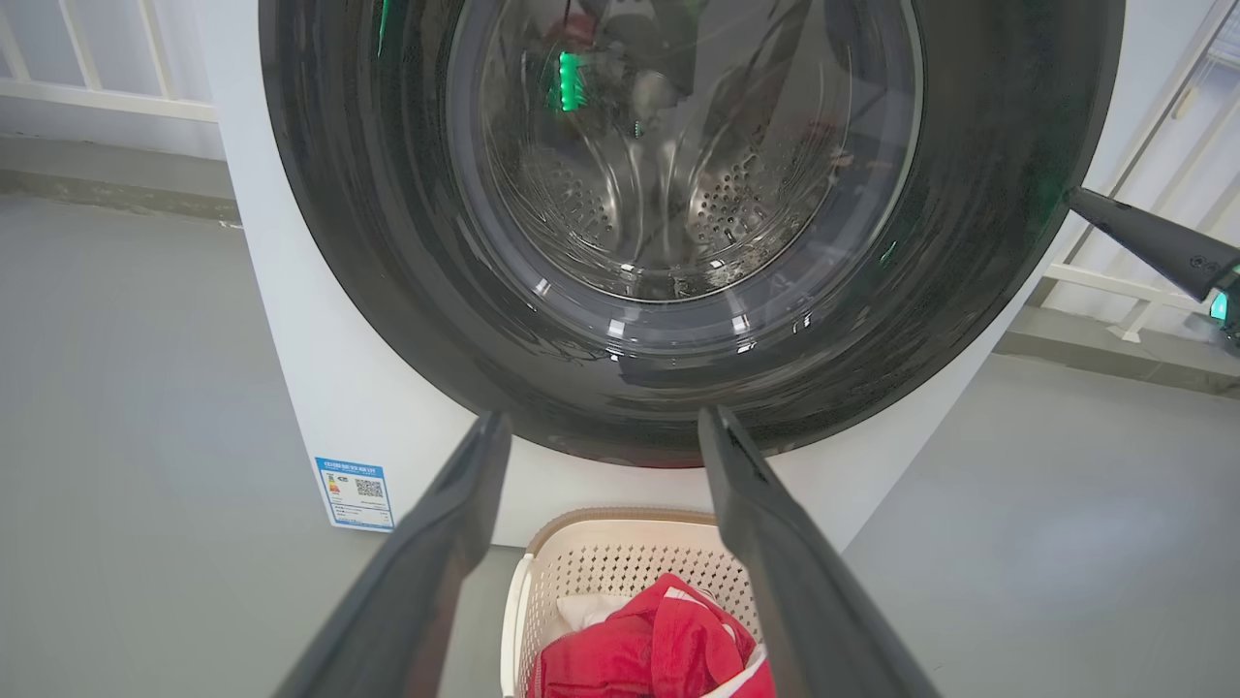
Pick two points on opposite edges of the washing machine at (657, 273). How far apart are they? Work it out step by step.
Actual span ≈ 51.8 cm
Opposite edges: (256, 273), (1038, 273)
Span in the image = 1038 - 256 = 782 px
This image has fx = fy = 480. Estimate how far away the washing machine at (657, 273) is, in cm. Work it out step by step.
Depth = focal length · actual span / span in the image = 480 · 51.8 / 782 = 31.8 cm
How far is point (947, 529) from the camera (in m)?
0.658
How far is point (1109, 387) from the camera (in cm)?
111.5
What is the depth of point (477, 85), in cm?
28.1
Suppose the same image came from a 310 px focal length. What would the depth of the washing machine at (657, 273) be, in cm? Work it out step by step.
Depth = focal length · actual span / span in the image = 310 · 51.8 / 782 = 20.5 cm
